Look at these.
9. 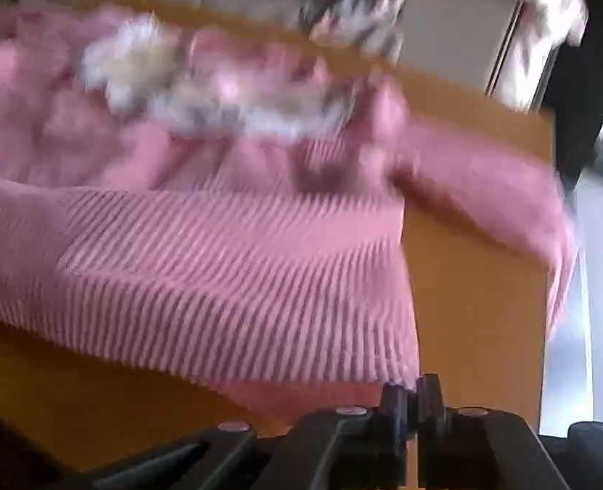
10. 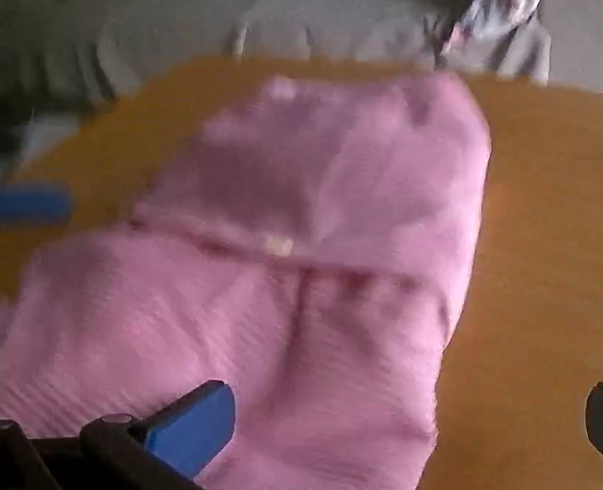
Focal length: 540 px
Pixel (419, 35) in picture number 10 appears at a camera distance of 936 mm.
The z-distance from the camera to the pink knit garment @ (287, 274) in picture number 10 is 189 mm.
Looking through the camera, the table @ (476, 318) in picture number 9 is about 268 mm away.
